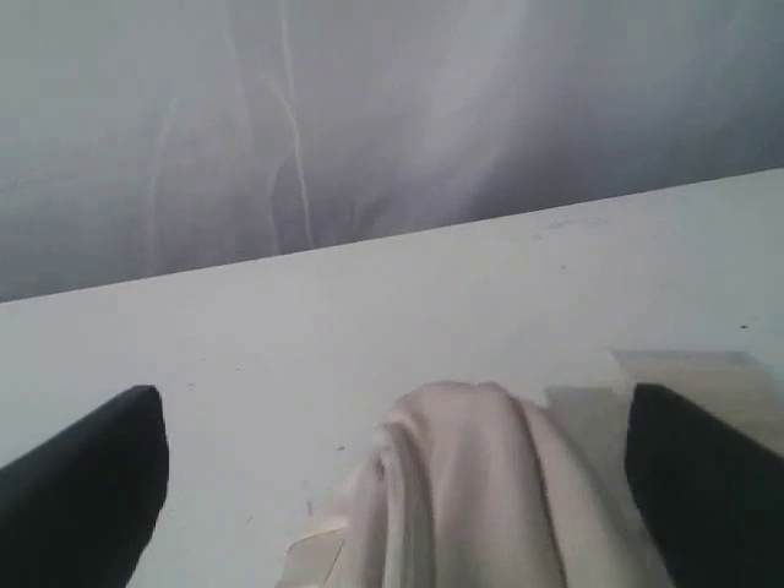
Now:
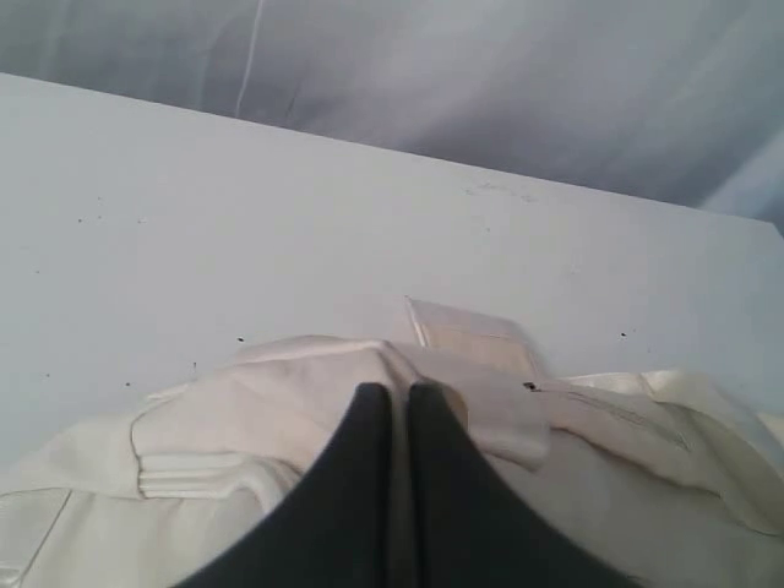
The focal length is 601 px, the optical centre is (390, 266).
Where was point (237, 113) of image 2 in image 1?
[310, 242]
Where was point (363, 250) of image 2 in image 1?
[443, 325]
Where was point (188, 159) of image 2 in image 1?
[272, 294]
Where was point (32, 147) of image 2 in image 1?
[149, 325]
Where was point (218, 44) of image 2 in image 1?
[275, 190]
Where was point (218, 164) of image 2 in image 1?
[298, 290]
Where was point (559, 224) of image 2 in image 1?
[642, 238]
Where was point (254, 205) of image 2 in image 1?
[335, 315]
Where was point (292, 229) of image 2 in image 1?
[373, 326]
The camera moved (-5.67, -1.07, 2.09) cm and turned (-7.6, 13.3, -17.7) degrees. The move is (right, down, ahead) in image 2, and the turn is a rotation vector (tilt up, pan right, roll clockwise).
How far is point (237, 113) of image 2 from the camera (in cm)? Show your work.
Match in image 1: (310, 242)
Lens distortion: small
Corrected for the turn = (310, 242) rotated by (7.6, -13.3, 17.7) degrees = (185, 111)
Parallax in x = 185 - 237 = -52 px
Pixels from centre = 185 - 390 = -205 px
Depth = (focal length * move right - pixels from centre * move ahead) / parallax = (601 * (-5.67) - (-205) * 2.09) / (-52) = (-3407.67 - (-428.45)) / (-52) = -2979.22 / (-52) = 57.3 cm
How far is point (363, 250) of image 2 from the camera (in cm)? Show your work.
Match in image 1: (443, 325)
Lens distortion: small
Corrected for the turn = (443, 325) rotated by (7.6, -13.3, 17.7) degrees = (297, 238)
Parallax in x = 297 - 363 = -66 px
Pixels from centre = 297 - 390 = -93 px
Depth = (focal length * move right - pixels from centre * move ahead) / parallax = (601 * (-5.67) - (-93) * 2.09) / (-66) = (-3407.67 - (-194.37)) / (-66) = -3213.3 / (-66) = 48.7 cm
